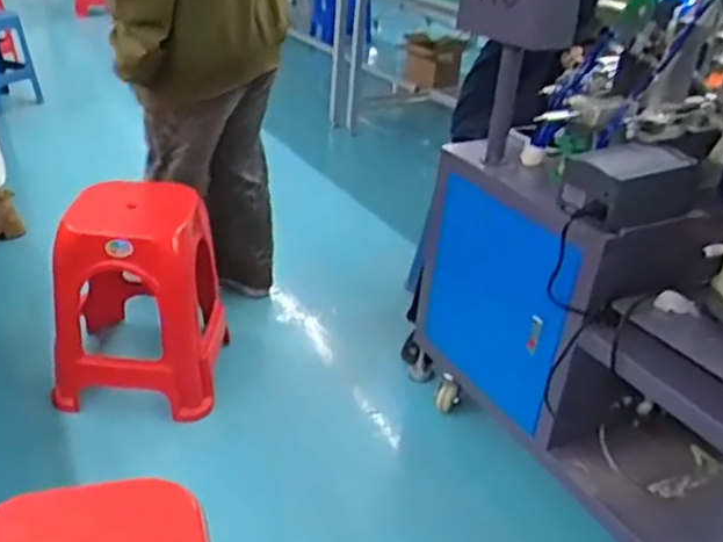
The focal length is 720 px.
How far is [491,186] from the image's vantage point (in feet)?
5.364

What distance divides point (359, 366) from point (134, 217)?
83.4cm

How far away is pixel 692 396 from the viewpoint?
121.4 cm

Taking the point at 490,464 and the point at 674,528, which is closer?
the point at 674,528

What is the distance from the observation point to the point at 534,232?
145.2cm

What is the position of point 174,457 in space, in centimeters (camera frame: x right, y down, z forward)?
(-50.0, 50.1, 185.9)

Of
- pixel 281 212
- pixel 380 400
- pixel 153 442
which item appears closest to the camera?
pixel 153 442

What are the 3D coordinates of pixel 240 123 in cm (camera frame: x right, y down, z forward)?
(-36.8, -44.6, 215.8)

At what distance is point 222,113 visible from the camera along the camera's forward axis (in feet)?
6.616

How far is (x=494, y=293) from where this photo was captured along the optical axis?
160.3 centimetres

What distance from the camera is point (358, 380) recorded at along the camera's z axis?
2.117 m

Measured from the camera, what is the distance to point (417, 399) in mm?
1993

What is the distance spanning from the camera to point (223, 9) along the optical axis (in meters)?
1.740

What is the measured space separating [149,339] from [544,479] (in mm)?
1163

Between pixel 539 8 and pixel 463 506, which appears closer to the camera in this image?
pixel 539 8

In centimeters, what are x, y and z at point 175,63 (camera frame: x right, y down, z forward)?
(-46.1, -51.5, 174.9)

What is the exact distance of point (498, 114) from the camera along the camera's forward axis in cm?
163.3

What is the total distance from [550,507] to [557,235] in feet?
1.958

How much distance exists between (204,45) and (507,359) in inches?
41.18

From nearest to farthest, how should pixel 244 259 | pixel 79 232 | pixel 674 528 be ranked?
1. pixel 674 528
2. pixel 79 232
3. pixel 244 259

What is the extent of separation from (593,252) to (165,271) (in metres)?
0.917

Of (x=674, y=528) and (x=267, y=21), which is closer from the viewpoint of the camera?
(x=674, y=528)

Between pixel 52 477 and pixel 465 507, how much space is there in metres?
0.996
